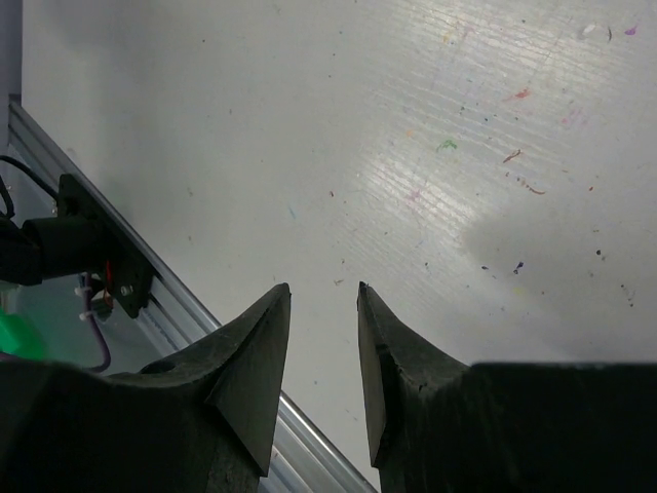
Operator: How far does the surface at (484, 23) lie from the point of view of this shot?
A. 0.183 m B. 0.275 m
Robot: A
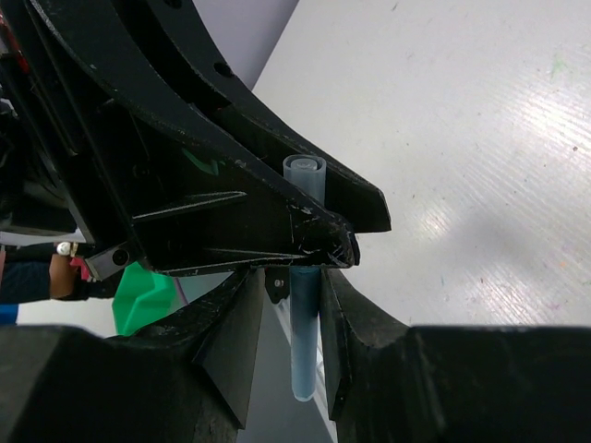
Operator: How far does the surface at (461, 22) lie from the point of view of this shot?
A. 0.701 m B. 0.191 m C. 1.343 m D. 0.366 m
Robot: D
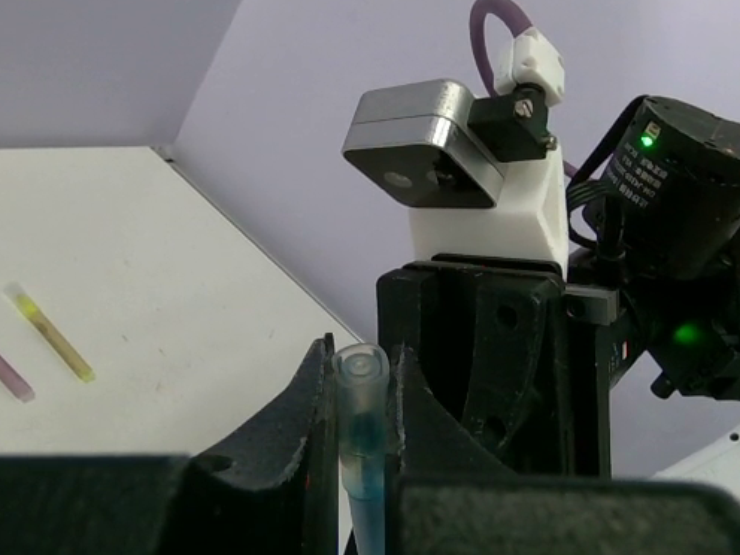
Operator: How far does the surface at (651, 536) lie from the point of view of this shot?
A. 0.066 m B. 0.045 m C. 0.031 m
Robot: C
